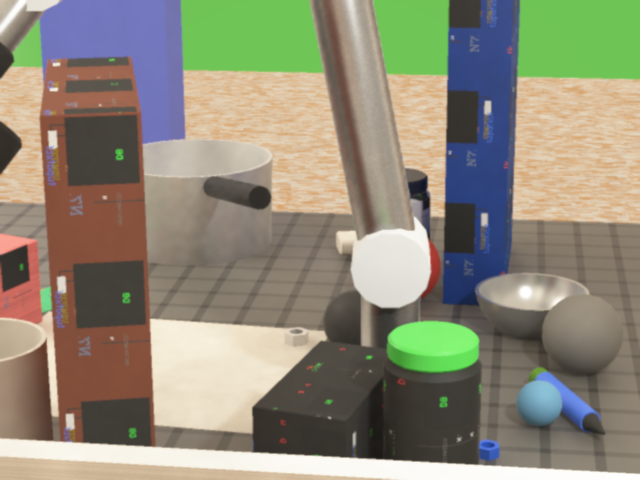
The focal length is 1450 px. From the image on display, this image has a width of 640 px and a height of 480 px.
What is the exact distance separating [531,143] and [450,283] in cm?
329.8

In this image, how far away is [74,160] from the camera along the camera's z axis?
32.73 inches

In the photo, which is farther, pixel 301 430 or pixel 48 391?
pixel 48 391

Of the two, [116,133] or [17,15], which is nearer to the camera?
[116,133]

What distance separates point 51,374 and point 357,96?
1.219 ft

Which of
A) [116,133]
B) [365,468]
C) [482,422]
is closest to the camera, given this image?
[365,468]

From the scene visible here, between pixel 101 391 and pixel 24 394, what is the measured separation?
0.486 ft

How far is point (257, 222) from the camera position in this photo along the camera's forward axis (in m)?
1.526

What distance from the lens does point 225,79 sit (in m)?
5.666

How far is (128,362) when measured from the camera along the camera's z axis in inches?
34.34

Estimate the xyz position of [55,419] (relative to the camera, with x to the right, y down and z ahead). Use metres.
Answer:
(-0.207, 0.140, 1.134)

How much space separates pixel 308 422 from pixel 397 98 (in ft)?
14.416

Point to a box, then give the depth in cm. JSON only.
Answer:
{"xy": [325, 405], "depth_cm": 97.1}

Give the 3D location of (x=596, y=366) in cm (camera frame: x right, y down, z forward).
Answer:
(22.7, 10.4, 119.3)

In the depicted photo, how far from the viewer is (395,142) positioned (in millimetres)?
1082

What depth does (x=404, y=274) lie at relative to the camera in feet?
3.571

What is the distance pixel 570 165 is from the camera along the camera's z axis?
4336 mm

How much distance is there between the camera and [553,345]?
119.5cm

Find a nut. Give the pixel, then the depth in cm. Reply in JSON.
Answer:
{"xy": [489, 450], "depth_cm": 105.7}
